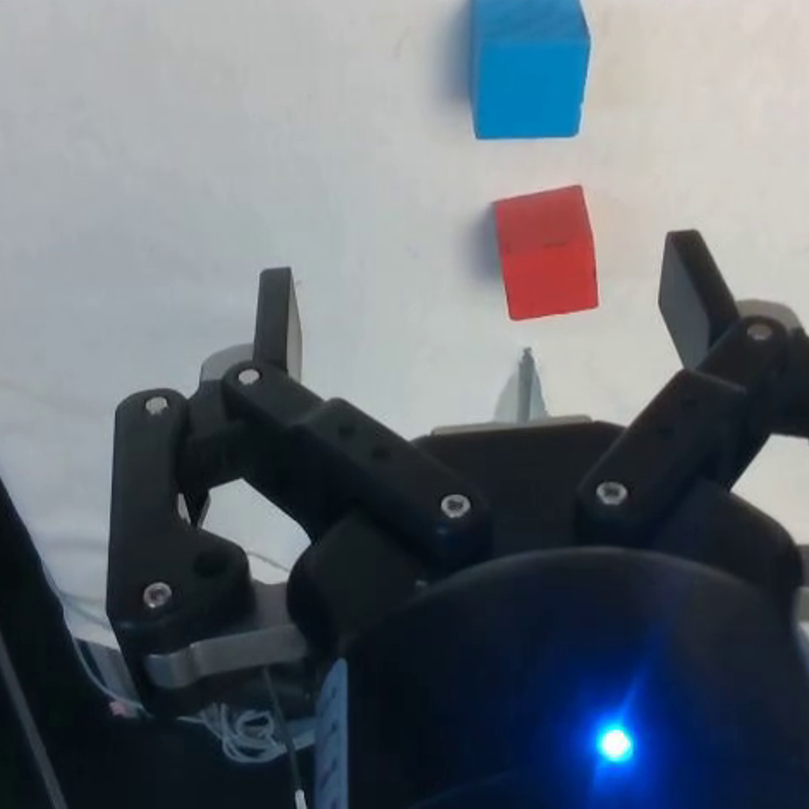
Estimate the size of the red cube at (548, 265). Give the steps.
Physical span ≈ 6.7 cm
Opposite edges: (538, 193), (555, 313)
Span in pixels = √((555 - 538)² + (313 - 193)²) = 121 px
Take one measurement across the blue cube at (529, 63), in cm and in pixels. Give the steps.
Physical span ≈ 5.4 cm
Opposite edges: (468, 65), (588, 63)
Span in pixels = √((588 - 468)² + (65 - 63)²) = 120 px
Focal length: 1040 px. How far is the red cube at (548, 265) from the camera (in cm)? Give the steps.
Distance from the camera = focal length · physical span / span in pixels = 1040 · 6.7 / 121 = 57.6 cm
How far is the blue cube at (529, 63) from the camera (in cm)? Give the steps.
Distance from the camera = focal length · physical span / span in pixels = 1040 · 5.4 / 120 = 46.8 cm
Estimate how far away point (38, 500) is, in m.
0.796
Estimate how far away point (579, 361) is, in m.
0.676
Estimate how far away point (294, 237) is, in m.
0.604
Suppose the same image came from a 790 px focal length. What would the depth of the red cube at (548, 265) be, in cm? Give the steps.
Distance from the camera = focal length · physical span / span in pixels = 790 · 6.7 / 121 = 43.7 cm
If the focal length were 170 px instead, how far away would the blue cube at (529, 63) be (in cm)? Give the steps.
Distance from the camera = focal length · physical span / span in pixels = 170 · 5.4 / 120 = 7.7 cm
